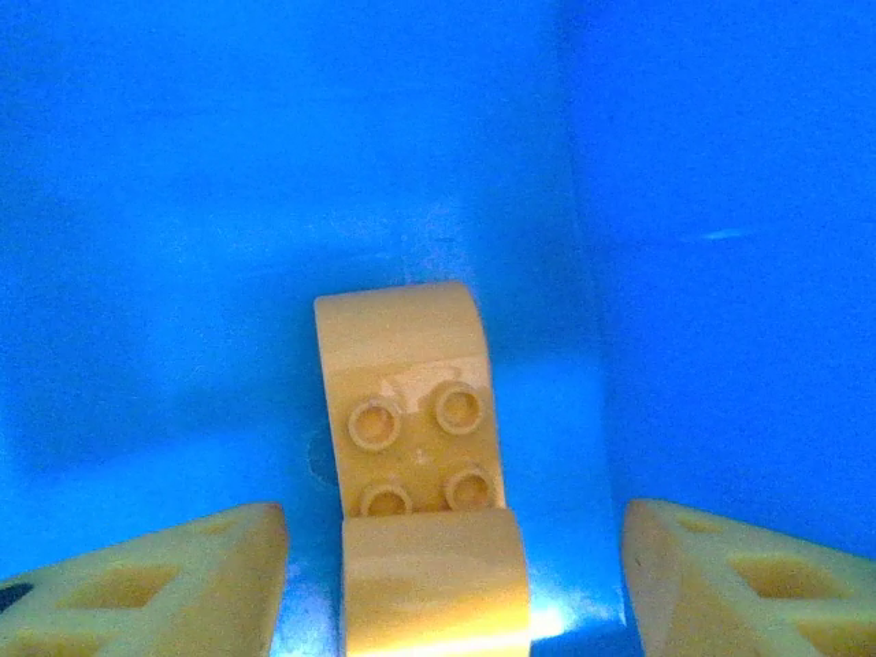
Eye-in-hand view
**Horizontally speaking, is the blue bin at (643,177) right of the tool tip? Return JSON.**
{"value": true}

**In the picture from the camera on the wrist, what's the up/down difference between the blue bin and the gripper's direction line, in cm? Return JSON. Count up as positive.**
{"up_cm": 5.4}

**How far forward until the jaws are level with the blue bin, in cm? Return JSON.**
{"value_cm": 3.5}

